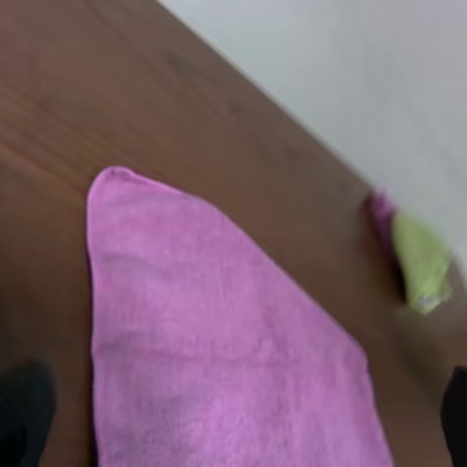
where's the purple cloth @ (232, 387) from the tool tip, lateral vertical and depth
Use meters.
Left 0.010 m / down 0.156 m / forward 0.149 m
